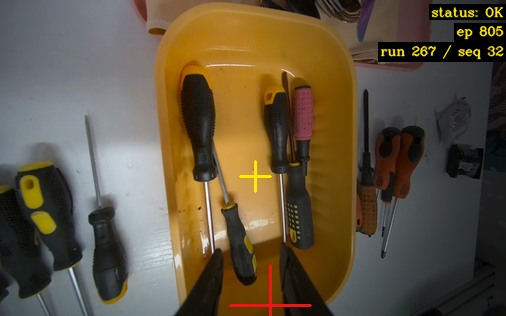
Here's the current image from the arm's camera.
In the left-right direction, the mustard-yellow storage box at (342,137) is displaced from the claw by 9 centimetres to the right.
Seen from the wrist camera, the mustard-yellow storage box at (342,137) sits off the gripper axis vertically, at 3 centimetres up.
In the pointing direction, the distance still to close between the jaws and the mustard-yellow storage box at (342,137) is 9 centimetres.
